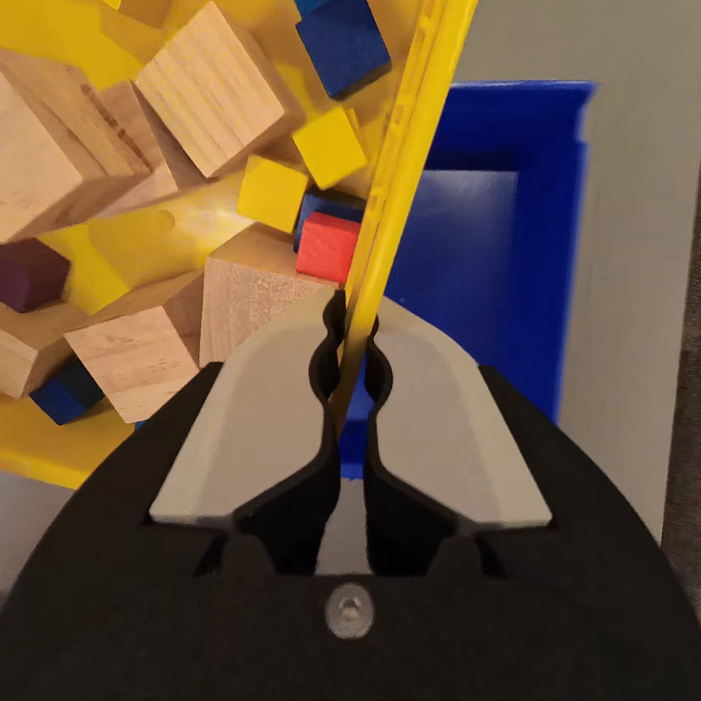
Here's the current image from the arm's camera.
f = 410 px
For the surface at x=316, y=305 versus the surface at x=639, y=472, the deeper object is the surface at x=639, y=472.
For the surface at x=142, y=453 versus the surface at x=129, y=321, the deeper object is the surface at x=129, y=321.
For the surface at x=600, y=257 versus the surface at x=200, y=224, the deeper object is the surface at x=600, y=257.
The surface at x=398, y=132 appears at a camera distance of 11.1 cm.
